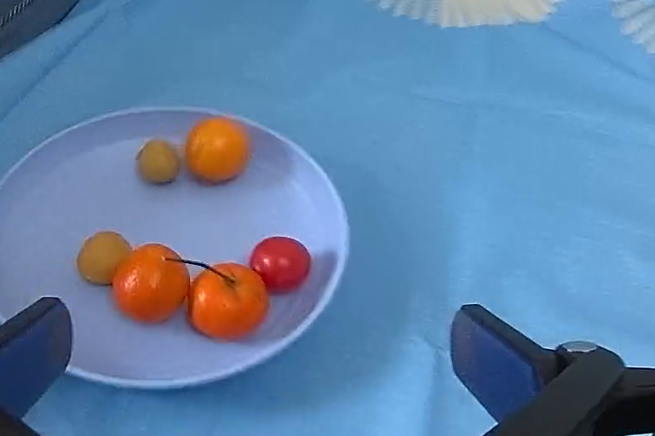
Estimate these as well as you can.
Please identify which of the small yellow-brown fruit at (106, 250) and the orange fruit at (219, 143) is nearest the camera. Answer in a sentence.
Of the orange fruit at (219, 143) and the small yellow-brown fruit at (106, 250), the one nearer the lens is the small yellow-brown fruit.
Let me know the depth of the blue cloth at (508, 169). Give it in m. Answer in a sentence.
The camera is separated from the blue cloth at (508, 169) by 0.397 meters.
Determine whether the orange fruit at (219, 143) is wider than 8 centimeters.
no
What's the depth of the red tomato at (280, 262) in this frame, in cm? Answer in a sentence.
The z-distance from the camera to the red tomato at (280, 262) is 31.0 centimeters.
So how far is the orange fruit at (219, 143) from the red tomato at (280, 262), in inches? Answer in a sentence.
From the orange fruit at (219, 143) to the red tomato at (280, 262) it is 3.4 inches.
